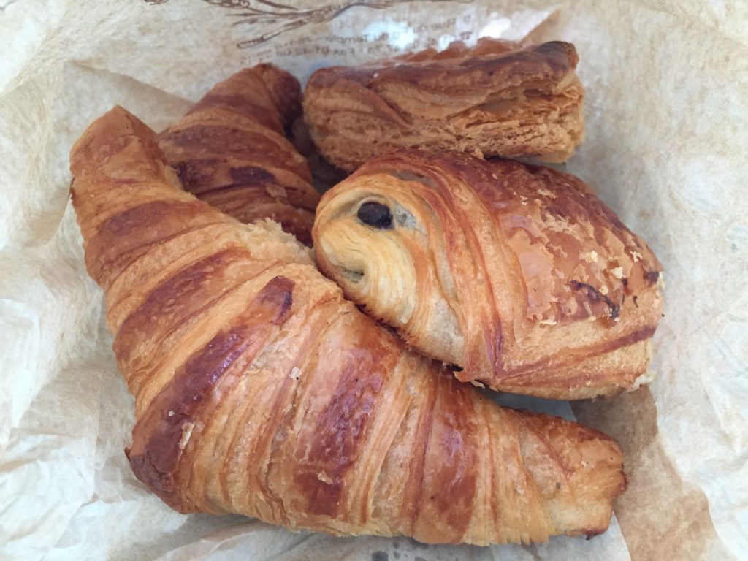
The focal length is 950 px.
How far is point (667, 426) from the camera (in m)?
0.26
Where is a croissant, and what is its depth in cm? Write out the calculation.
Location: (302, 380)
Opposite edges: (74, 205), (590, 534)
Size in the image = √((590 − 74)² + (534 − 205)²) = 612 px
Real size ≈ 15.5 cm
Depth = focal length × real size ÷ size in the image = 950 × 15.5 ÷ 612 = 24.1 cm
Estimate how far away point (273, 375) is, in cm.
23.5
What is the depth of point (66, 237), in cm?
27.3
